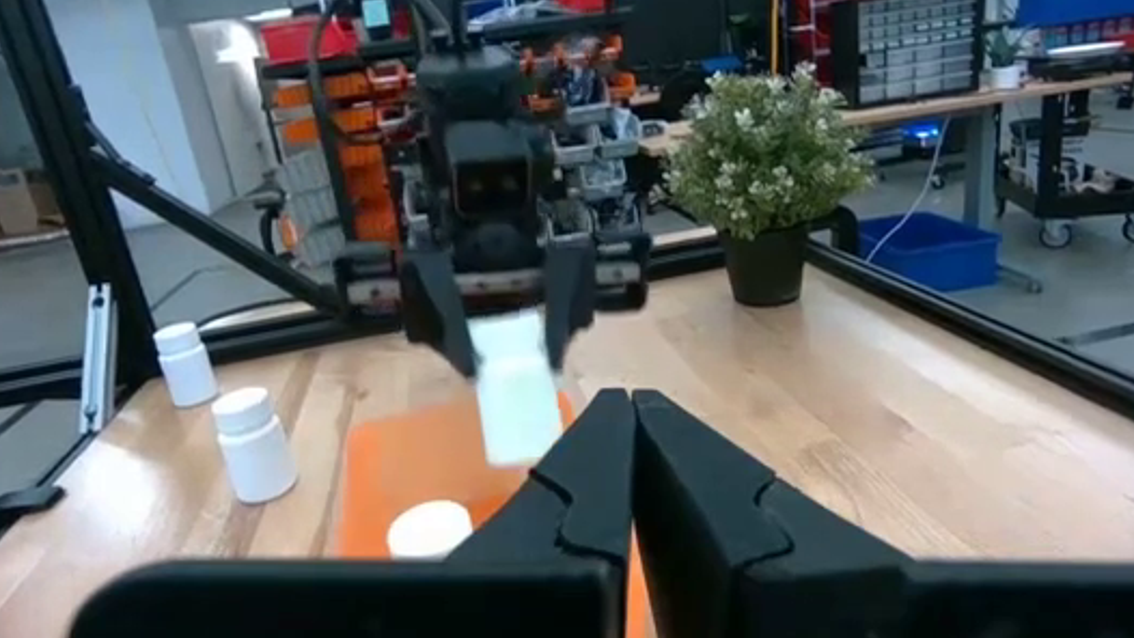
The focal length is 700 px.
Camera distance of the white bottle at 255,445? [centimeters] Round it.
Answer: 48
